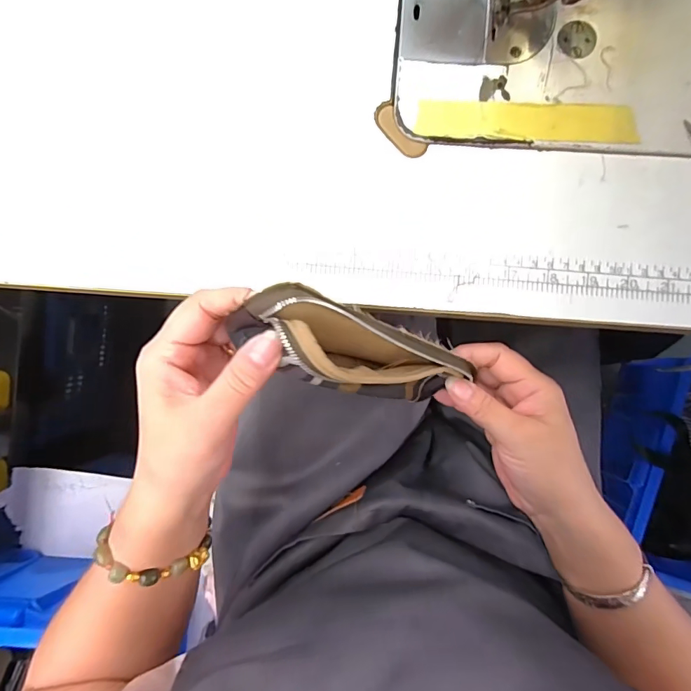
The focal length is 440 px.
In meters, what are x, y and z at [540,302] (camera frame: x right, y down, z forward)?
(0.128, -0.028, 0.287)

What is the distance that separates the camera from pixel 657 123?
0.281 m

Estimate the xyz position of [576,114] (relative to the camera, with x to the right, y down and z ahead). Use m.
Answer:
(0.151, -0.151, 0.285)

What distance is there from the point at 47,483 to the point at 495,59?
76.8cm

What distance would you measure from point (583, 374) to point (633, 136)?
0.259 m

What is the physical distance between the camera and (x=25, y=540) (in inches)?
25.47

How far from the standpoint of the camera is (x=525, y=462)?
11.18 inches

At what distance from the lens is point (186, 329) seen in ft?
0.780

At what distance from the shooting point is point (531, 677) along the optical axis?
0.224 metres

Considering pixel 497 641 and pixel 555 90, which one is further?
pixel 555 90

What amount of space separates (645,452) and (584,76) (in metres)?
0.622

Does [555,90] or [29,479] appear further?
[29,479]

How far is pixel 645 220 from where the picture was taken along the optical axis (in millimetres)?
279

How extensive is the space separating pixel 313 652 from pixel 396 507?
14.5cm

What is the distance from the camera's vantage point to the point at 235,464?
16.28 inches

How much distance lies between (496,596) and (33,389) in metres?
0.877

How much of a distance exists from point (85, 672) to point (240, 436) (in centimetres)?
18.8

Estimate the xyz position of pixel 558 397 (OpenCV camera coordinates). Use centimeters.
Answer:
(14.6, 3.5, 29.9)

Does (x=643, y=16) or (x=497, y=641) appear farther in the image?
(x=643, y=16)

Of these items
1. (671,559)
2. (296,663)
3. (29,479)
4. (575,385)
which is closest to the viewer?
(296,663)

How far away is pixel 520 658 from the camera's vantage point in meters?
0.233

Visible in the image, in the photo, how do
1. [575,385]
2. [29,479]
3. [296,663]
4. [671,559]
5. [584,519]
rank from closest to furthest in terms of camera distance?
[296,663] → [584,519] → [575,385] → [29,479] → [671,559]

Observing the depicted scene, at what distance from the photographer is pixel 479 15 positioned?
0.291 meters
